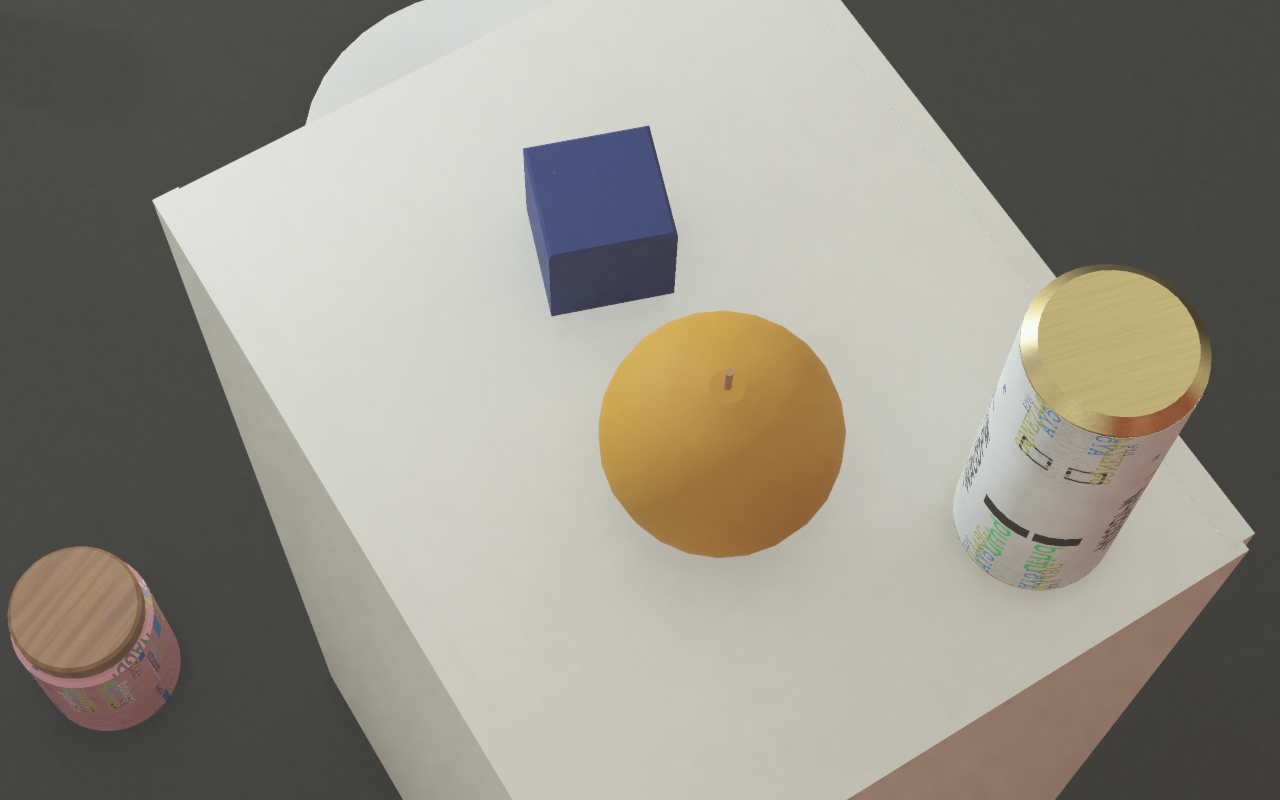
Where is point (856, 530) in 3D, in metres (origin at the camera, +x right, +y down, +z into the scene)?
(0.071, 0.043, 0.721)

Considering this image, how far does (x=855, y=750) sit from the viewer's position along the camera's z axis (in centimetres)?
69.0

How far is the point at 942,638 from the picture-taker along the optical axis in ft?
2.316

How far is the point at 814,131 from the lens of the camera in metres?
0.783

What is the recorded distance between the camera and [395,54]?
1.445 meters

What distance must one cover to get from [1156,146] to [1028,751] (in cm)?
70.6

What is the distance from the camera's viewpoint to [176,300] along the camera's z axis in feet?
4.528

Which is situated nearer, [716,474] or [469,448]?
[716,474]

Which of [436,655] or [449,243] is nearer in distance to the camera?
[436,655]

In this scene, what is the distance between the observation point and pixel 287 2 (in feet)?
4.835

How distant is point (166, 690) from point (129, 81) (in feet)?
1.402

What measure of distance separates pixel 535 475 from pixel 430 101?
15.1 cm

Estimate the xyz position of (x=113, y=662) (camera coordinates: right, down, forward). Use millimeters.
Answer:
(-283, 141, 1176)

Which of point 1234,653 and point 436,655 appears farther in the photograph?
point 1234,653

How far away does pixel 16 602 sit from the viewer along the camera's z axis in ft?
3.871

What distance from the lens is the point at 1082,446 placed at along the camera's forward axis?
1.983 ft

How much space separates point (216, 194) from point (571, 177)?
0.134 meters
